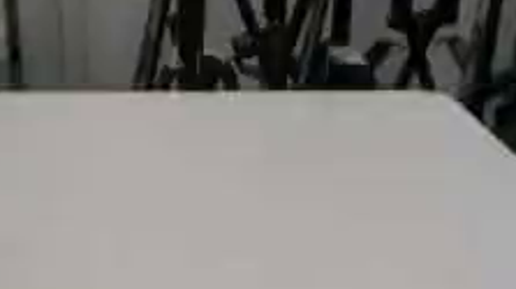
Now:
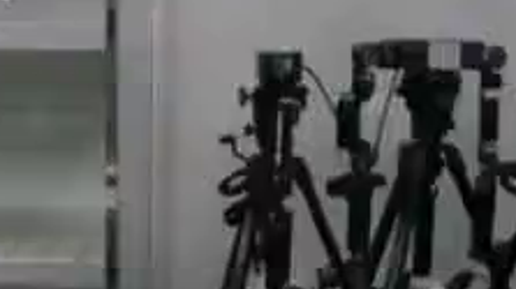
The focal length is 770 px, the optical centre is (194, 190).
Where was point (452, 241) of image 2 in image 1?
[371, 9]
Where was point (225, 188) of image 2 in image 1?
out of view
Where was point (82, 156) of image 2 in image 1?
out of view
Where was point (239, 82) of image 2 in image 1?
out of view
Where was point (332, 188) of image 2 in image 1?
out of view
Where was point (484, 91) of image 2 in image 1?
out of view
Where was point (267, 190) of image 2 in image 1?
out of view
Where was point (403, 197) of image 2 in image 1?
out of view
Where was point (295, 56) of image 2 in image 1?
out of view
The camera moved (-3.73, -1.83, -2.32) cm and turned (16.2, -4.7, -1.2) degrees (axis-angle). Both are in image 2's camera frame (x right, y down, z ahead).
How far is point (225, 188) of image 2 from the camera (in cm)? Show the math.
In image 1: out of view, so can't triangulate
Depth ≈ 148.0 cm
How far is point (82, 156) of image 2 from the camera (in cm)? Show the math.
In image 1: out of view, so can't triangulate
Depth ≈ 156.6 cm
